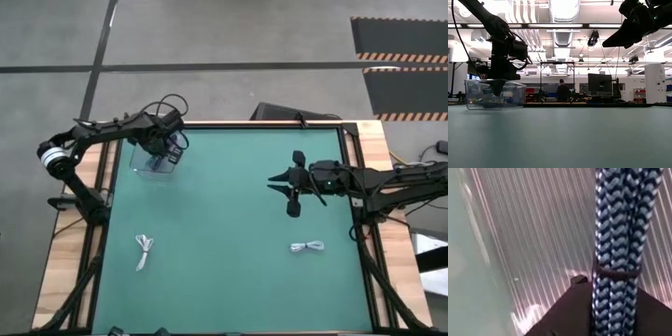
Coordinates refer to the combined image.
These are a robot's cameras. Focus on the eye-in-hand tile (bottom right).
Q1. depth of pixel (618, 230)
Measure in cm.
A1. About 7.5cm

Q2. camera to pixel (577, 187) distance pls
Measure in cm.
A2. About 15.8cm

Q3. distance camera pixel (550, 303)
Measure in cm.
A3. About 17.3cm

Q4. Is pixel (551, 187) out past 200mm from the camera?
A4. No

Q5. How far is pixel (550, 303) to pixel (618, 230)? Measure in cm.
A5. About 10.3cm

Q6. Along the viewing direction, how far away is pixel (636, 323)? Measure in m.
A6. About 0.079m

